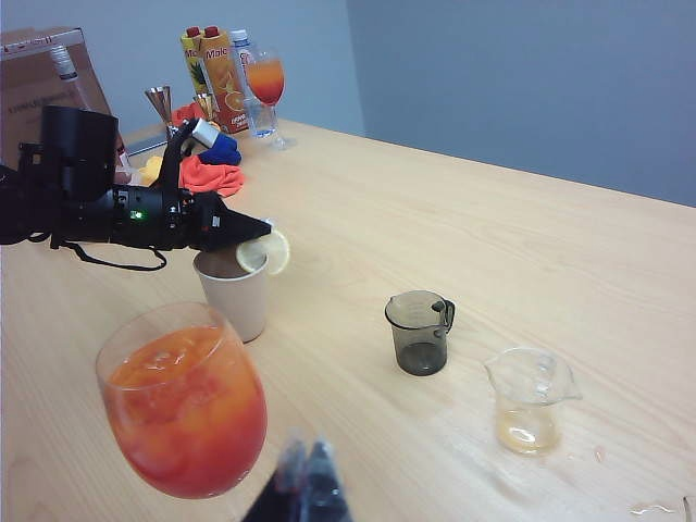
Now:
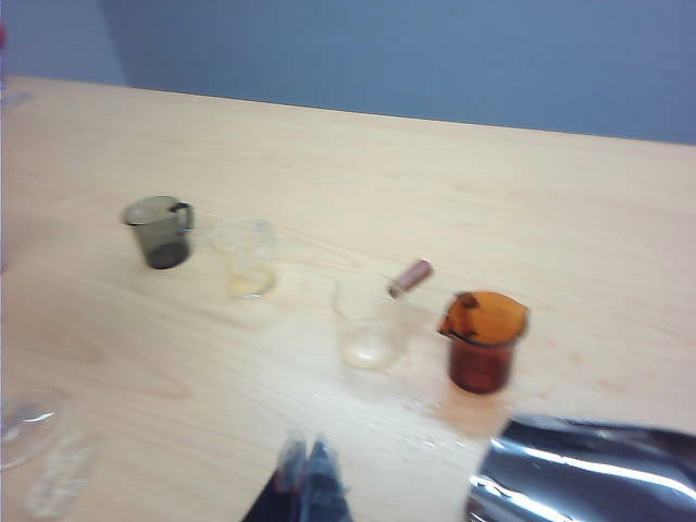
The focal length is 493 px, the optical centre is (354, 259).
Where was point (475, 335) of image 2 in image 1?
out of view
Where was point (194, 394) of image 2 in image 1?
out of view
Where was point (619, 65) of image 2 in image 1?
out of view
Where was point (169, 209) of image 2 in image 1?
[431, 306]
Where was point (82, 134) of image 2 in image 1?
[338, 189]
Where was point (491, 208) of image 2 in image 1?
out of view
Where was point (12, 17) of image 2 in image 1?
[285, 63]
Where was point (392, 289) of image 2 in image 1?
out of view
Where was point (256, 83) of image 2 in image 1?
[494, 134]
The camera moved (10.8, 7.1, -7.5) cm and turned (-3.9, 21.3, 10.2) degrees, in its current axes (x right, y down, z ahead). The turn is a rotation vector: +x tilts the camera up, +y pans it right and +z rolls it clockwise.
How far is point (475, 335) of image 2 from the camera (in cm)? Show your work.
Same point in image 1: out of view, so can't triangulate
Depth ≈ 38.0 cm
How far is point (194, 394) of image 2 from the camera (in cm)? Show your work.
Same point in image 1: out of view, so can't triangulate
Depth ≈ 40.7 cm
